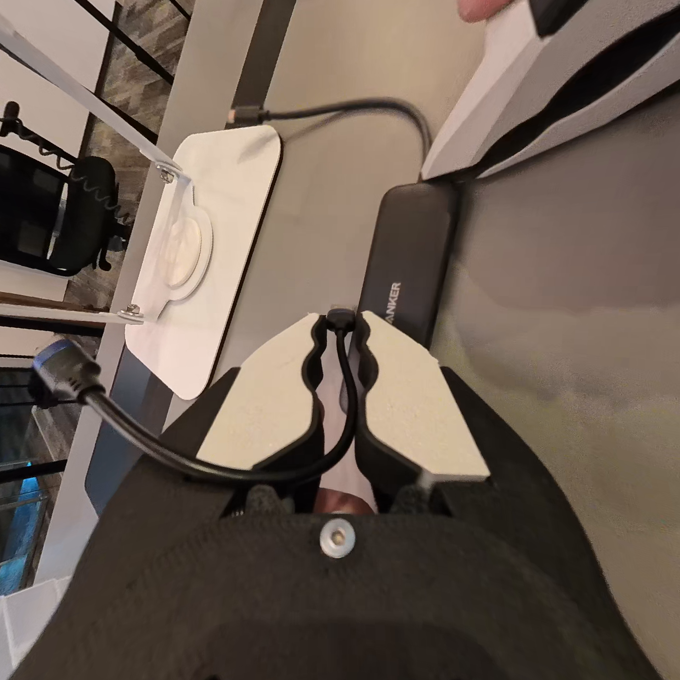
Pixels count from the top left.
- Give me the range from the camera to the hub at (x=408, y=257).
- Roughly 14 cm from the viewpoint.
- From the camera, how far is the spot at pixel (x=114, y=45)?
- Close to 305 cm.
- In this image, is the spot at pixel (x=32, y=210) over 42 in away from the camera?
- Yes
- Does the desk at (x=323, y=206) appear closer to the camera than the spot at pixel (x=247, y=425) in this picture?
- No
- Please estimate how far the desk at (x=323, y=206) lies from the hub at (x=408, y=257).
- They're about 8 cm apart.
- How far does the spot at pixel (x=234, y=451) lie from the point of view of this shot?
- I'd estimate 7 cm.
